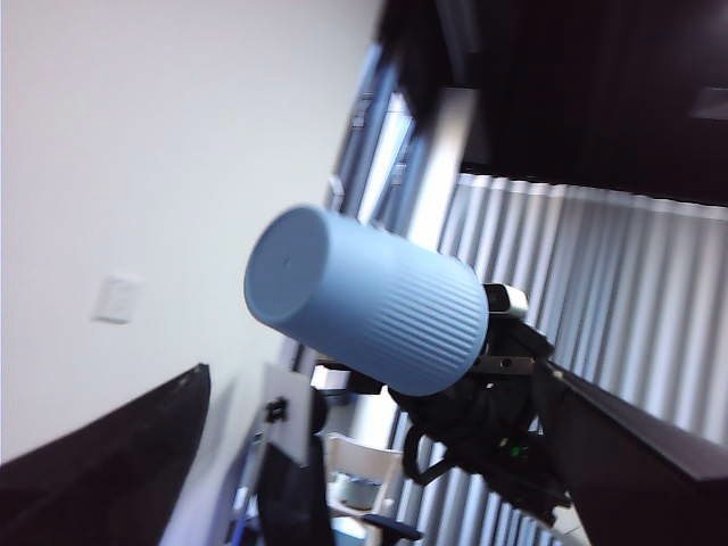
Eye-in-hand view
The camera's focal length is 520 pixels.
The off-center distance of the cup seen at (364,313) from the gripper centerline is 0.4 centimeters left.
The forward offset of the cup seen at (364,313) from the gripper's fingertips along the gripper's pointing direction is 10.1 centimeters.
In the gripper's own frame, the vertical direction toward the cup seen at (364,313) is down.
